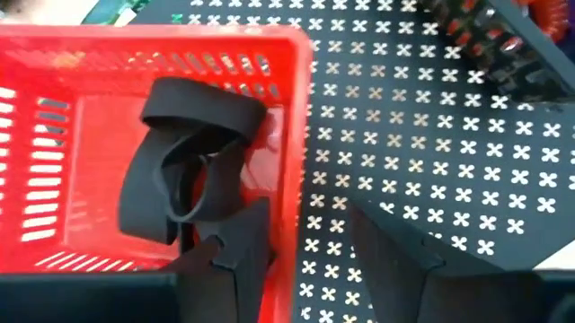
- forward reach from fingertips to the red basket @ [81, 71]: 4.4 cm
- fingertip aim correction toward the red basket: Left by 10.5 cm and up by 4.7 cm
